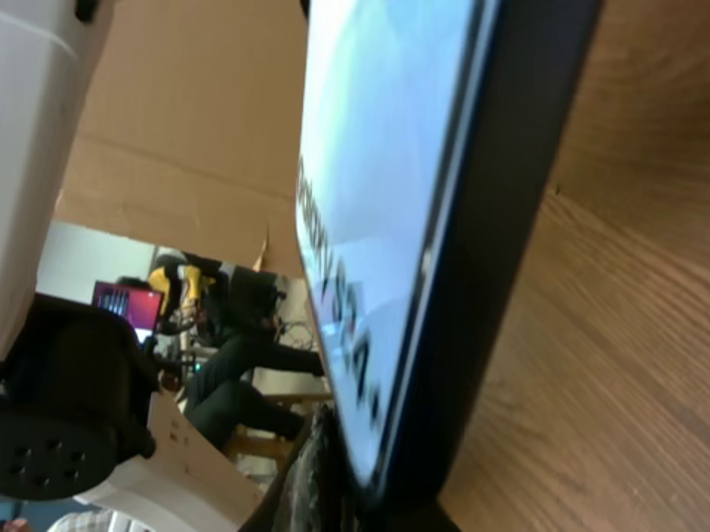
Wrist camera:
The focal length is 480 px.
(1) How far away does point (104,334) sit from the point where this was shot?
Solution: 29.3 cm
(2) Of point (18,429) and point (133,433), which one is farther from the camera?
Solution: Point (133,433)
(3) Point (213,240) and point (540,442): which is further from the camera?
Solution: Point (213,240)
(4) What is the depth value of point (621,142)?
Solution: 35.8 cm
(5) Now find how far point (540,442) is from point (104,334).
Solution: 31.9 cm
(6) how far away is point (620,410) from the camera in this shot
Solution: 31.4 cm
